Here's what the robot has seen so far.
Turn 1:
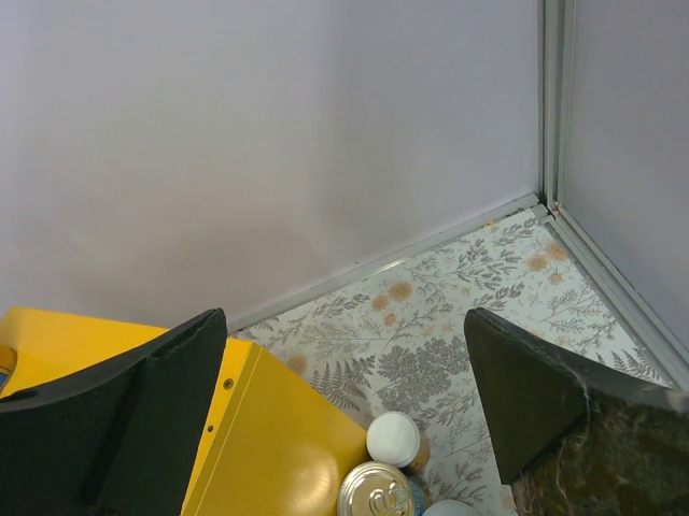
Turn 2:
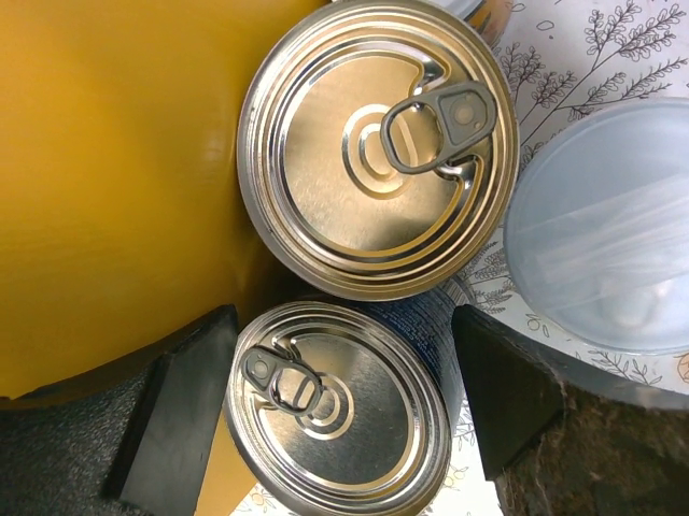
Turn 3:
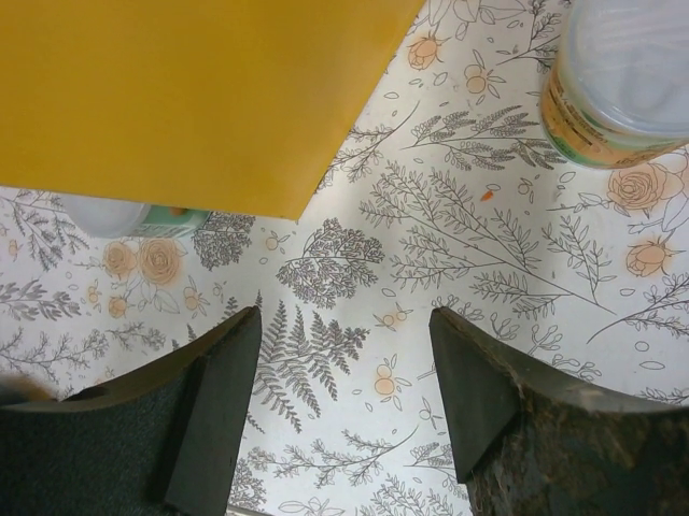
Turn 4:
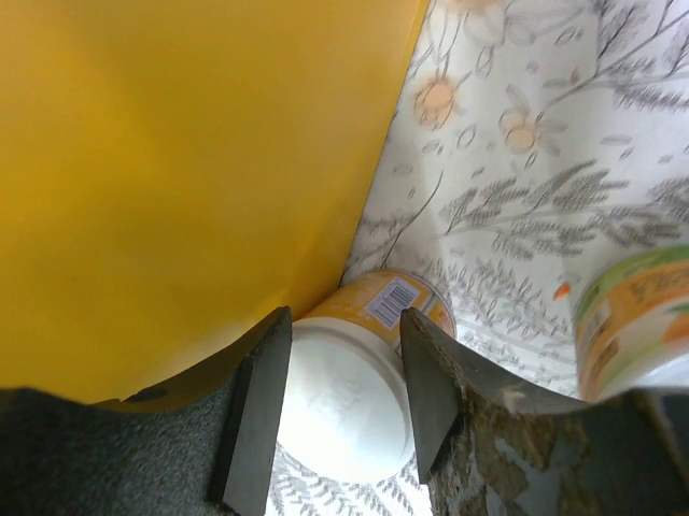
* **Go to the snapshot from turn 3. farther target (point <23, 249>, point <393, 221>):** point <23, 249>
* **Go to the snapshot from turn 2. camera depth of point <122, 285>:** 4.2 inches
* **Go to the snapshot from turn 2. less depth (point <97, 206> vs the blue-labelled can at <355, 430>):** point <97, 206>
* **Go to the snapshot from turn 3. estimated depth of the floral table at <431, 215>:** 10.1 inches
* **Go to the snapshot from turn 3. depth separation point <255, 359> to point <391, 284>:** 5.0 inches
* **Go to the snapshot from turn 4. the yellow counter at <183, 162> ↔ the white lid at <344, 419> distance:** 4.2 inches
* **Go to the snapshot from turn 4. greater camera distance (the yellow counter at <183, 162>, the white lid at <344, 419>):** the white lid
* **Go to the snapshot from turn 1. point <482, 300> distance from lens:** 25.8 inches
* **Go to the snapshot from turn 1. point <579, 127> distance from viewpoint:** 22.6 inches
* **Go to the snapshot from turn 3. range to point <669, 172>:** 8.6 inches
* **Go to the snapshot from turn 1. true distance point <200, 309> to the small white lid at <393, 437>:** 17.1 inches
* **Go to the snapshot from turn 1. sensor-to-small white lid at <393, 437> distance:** 20.1 inches
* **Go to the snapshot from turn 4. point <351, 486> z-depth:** 10.3 inches
